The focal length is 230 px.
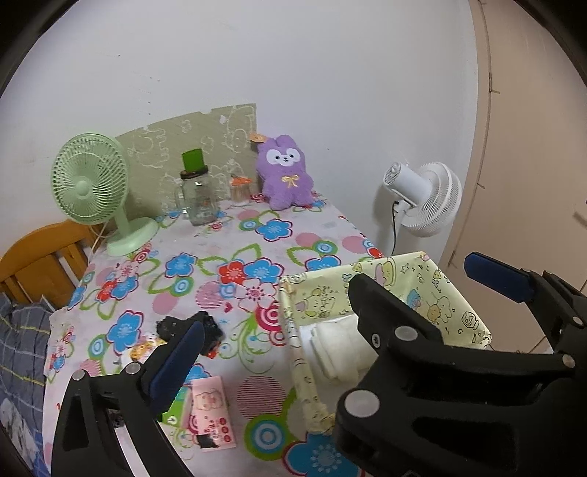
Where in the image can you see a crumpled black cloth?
(176, 327)

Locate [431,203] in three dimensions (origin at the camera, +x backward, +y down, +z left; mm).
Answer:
(-629, -175, -445)

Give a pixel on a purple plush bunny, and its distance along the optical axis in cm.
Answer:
(284, 173), 55.0 cm

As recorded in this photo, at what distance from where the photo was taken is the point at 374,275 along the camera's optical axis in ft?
0.86

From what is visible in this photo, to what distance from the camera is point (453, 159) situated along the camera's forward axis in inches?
33.31

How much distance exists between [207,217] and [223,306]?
0.28m

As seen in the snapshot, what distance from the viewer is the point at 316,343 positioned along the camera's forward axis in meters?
0.25

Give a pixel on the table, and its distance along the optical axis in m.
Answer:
(228, 250), 0.448 m

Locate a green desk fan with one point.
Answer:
(92,184)

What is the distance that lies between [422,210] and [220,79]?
74.0 cm

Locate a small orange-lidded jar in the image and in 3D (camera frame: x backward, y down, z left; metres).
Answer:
(240, 189), at (-0.577, -0.180, 0.148)

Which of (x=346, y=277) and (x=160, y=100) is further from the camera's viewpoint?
(x=160, y=100)

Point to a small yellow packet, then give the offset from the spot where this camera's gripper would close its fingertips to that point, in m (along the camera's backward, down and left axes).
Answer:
[143, 349], offset (-0.095, 0.085, 0.197)

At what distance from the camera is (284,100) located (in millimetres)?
539

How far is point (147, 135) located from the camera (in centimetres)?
46.2

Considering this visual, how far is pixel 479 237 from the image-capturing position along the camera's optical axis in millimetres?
885

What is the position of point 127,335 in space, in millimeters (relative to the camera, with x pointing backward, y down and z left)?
(-277, 129, 274)

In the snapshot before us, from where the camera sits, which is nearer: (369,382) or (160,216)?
(369,382)

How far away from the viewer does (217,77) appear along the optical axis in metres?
0.44

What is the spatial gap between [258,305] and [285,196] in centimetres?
32.1

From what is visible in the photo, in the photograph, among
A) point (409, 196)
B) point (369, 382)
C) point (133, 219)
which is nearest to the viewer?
point (369, 382)

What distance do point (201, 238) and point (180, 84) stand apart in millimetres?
436

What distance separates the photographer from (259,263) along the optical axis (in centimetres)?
41.2
